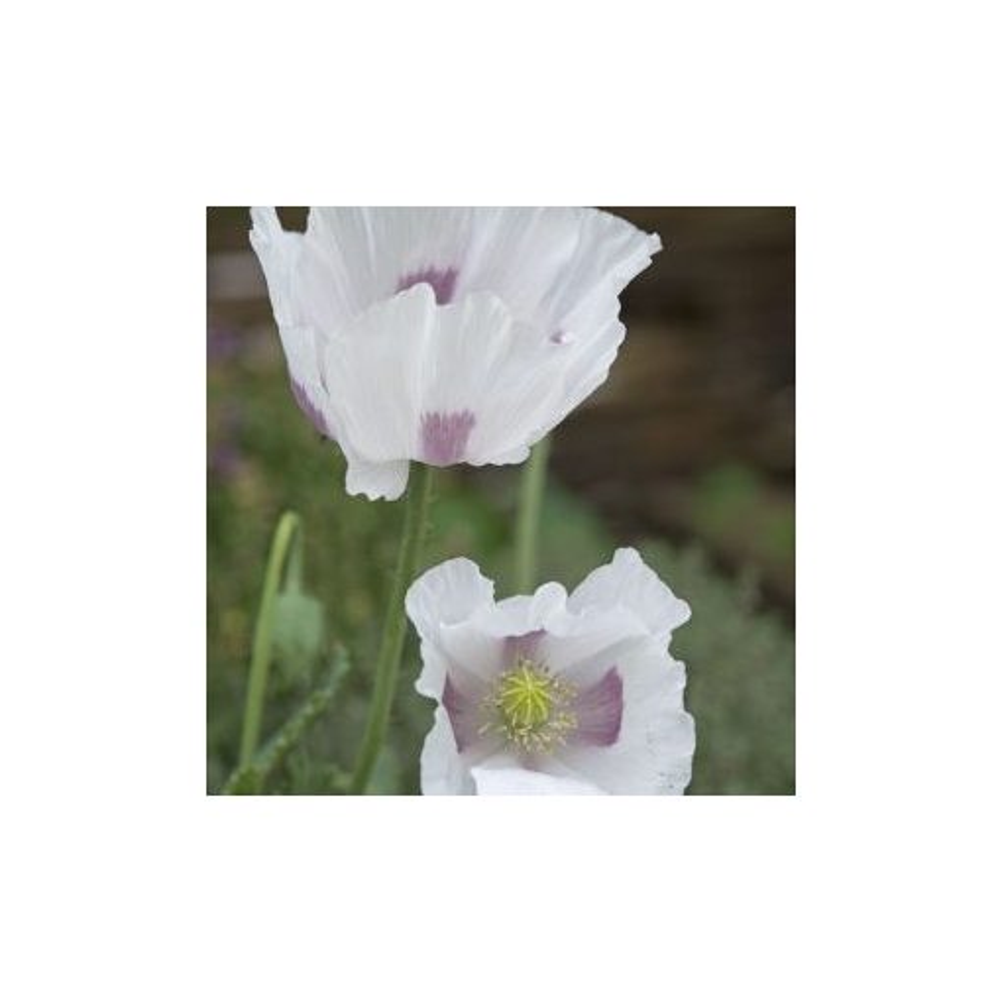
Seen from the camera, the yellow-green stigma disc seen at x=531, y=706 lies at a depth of 28.9 inches.
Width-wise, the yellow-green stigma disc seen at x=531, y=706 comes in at 0.8 inches.
